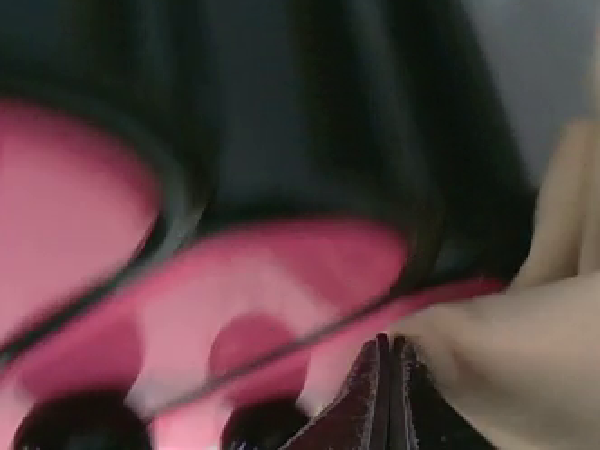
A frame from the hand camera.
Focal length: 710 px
What depth would a depth sensor at the camera report for the surface at column 425, row 447?
[a] 14.0 centimetres
[b] 8.8 centimetres
[c] 5.5 centimetres
[b] 8.8 centimetres
Does the surface at column 571, row 44 lie farther from the camera than the surface at column 546, row 338?
[a] Yes
[b] No
[a] Yes
distance from camera to the surface at column 588, row 373?
[a] 27.8 centimetres
[b] 18.6 centimetres
[c] 41.3 centimetres
[d] 12.5 centimetres
[d] 12.5 centimetres
What's the depth to the surface at column 548, row 55?
[a] 30.8 centimetres
[b] 20.8 centimetres
[b] 20.8 centimetres
What is the depth value of the surface at column 586, row 62?
[a] 10.0 centimetres
[b] 39.4 centimetres
[c] 78.3 centimetres
[d] 19.8 centimetres
[d] 19.8 centimetres
